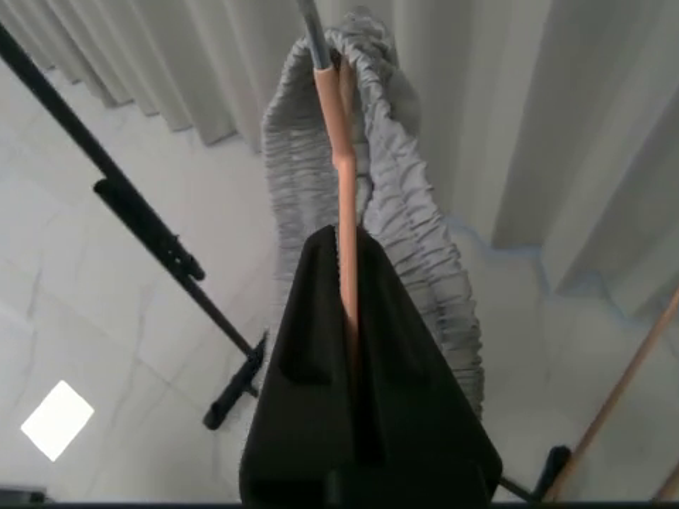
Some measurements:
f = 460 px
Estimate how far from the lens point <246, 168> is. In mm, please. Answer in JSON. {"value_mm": 1533}
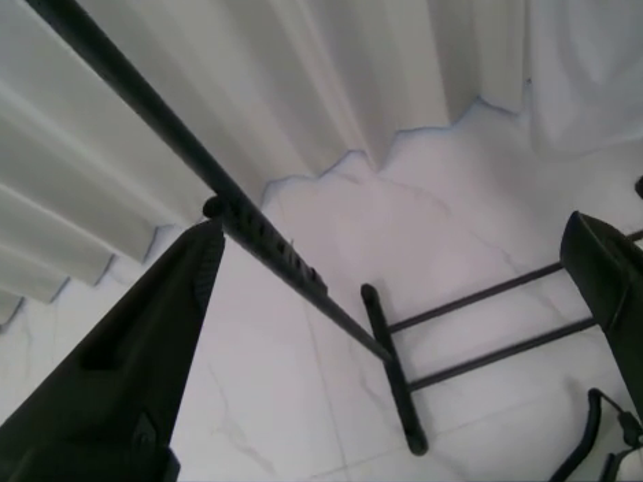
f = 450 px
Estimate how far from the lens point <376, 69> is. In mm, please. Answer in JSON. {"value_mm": 1076}
